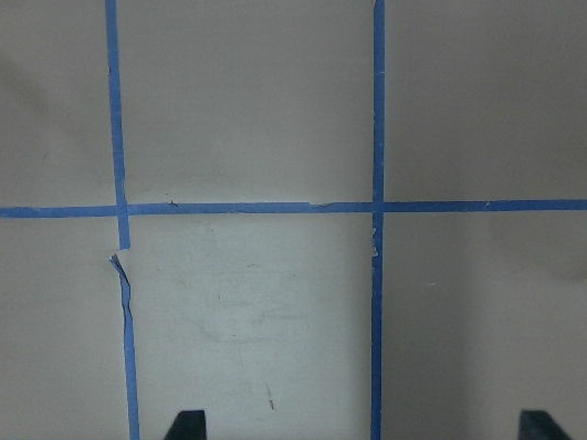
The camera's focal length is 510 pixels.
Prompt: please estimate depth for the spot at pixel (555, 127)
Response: Roughly 0.462 meters

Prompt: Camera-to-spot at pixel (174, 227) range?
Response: Roughly 0.496 meters

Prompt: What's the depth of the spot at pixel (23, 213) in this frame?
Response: Roughly 0.505 meters

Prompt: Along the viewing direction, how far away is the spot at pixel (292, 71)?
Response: Roughly 0.474 meters

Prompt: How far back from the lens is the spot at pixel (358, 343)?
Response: Roughly 0.493 meters

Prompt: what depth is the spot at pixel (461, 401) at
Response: Roughly 0.490 meters

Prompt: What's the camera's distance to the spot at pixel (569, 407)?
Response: Roughly 0.483 meters

